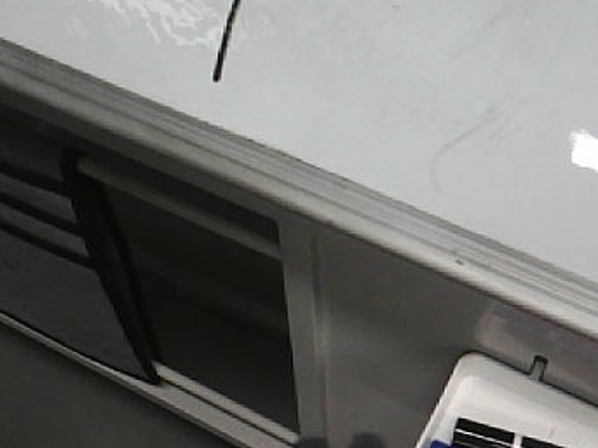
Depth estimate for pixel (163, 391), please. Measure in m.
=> 0.75
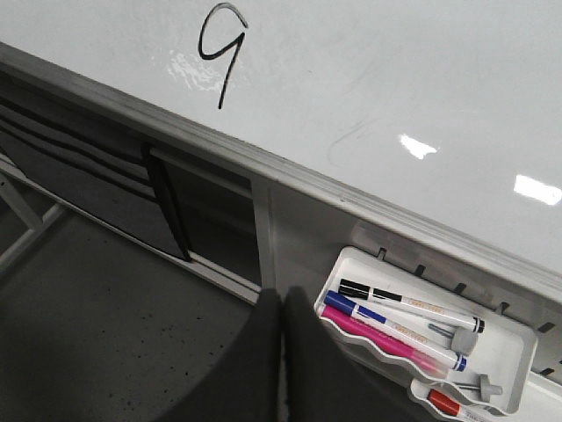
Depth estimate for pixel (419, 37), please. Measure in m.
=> 0.29
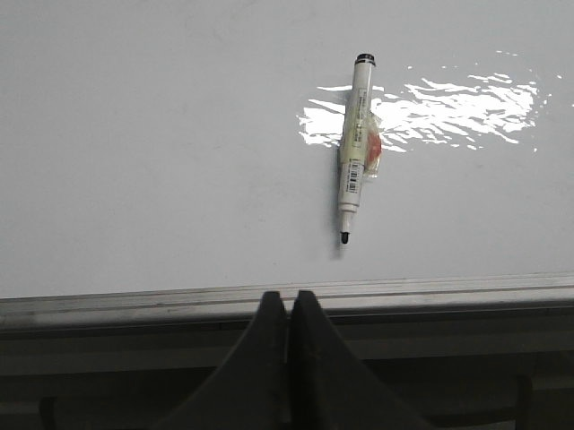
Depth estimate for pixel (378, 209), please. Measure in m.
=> 0.31
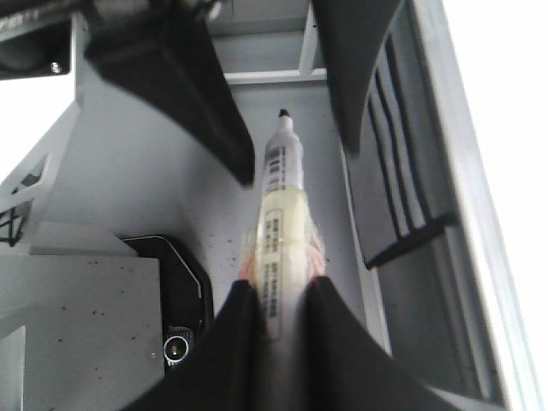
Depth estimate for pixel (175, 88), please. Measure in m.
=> 0.11
